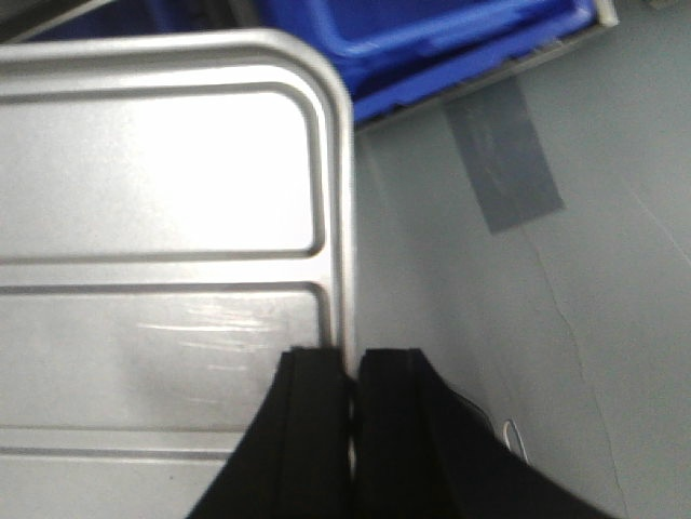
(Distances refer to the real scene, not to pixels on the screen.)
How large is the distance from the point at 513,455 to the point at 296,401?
0.04 meters

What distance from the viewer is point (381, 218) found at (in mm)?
987

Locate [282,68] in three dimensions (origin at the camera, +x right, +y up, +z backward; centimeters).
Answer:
(-1.3, 3.7, -11.5)

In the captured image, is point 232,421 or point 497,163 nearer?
point 232,421

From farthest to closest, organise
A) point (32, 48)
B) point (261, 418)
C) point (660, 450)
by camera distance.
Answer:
1. point (660, 450)
2. point (32, 48)
3. point (261, 418)

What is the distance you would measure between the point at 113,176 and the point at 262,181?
1.40 inches

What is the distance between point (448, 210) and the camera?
38.92 inches

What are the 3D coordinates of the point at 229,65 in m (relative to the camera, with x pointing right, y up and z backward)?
(-0.025, 0.038, -0.117)

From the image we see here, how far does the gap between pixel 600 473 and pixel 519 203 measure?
51.3 cm

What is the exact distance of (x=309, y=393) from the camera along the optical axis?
94mm

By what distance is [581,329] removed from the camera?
982 mm

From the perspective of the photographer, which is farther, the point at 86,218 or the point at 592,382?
the point at 592,382

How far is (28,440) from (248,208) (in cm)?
8.8

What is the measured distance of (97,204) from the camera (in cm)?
12.8

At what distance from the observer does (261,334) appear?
130 millimetres

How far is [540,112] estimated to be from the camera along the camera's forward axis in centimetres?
100.2

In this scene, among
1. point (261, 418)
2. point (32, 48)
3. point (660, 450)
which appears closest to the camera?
point (261, 418)

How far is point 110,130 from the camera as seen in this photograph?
12.4cm

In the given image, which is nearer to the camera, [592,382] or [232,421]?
[232,421]

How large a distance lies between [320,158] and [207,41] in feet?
0.11

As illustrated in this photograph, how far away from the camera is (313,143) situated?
12.0cm

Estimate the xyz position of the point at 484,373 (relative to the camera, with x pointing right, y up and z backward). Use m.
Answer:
(0.256, -0.244, -0.979)

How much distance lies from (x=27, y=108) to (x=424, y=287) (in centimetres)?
89.7
